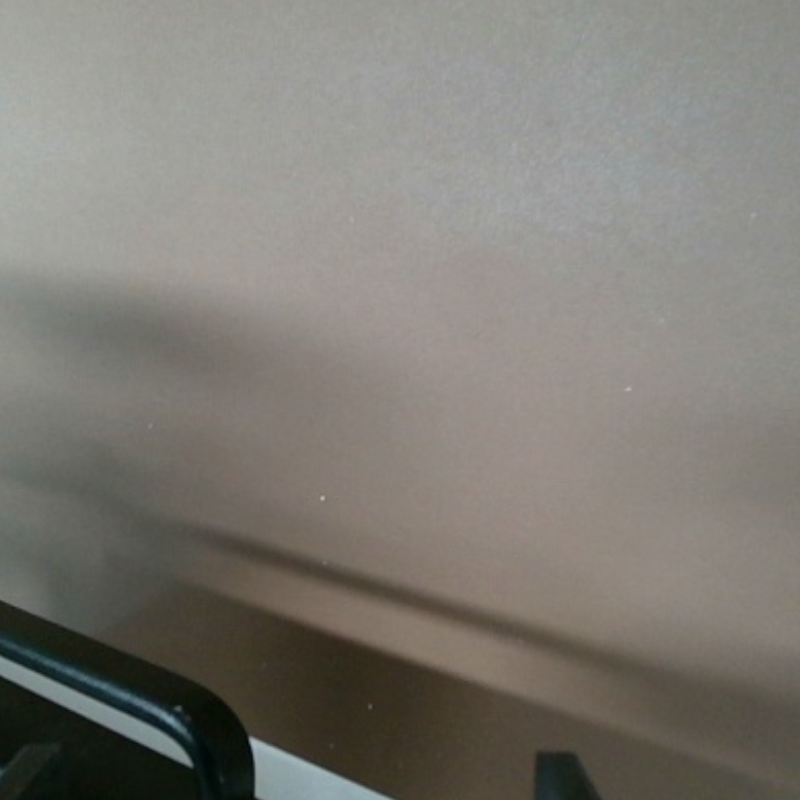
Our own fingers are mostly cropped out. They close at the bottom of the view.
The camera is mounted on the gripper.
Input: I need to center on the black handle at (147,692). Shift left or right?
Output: left
